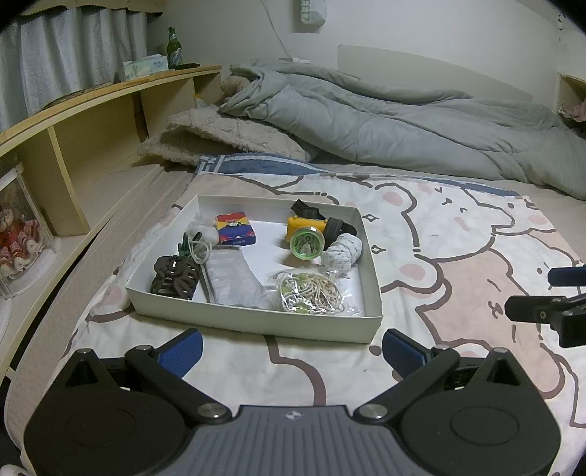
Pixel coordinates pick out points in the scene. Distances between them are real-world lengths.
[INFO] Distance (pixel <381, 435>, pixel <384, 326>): 11.9 inches
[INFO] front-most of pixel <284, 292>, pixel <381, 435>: pixel <381, 435>
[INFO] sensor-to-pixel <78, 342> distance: 10.4 inches
